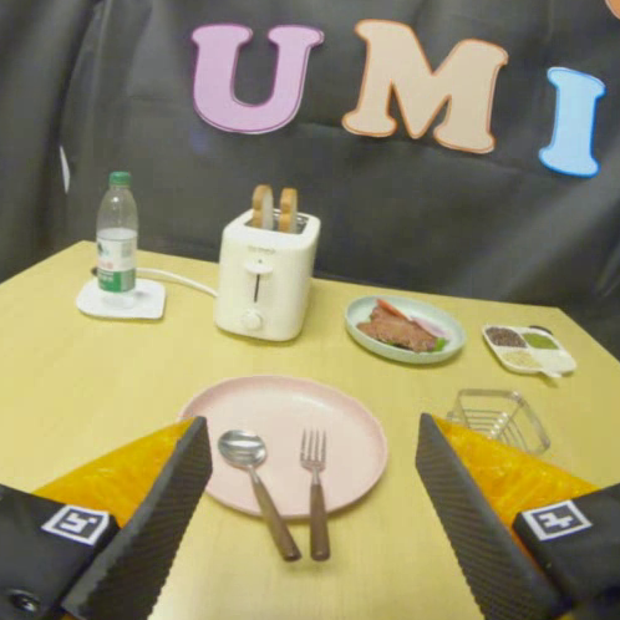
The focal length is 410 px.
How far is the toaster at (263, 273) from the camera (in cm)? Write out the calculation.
True size ≈ 12.1 cm
Edges: (219, 266), (310, 281)
Size in the image = sqrt((310 - 219)^2 + (281 - 266)^2) = 92 px
Distance from the camera = focal length * true size / size in the image = 410 * 12.1 / 92 = 53.9 cm
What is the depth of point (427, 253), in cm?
92.1
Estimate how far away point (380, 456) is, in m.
0.34
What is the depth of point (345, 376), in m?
0.51
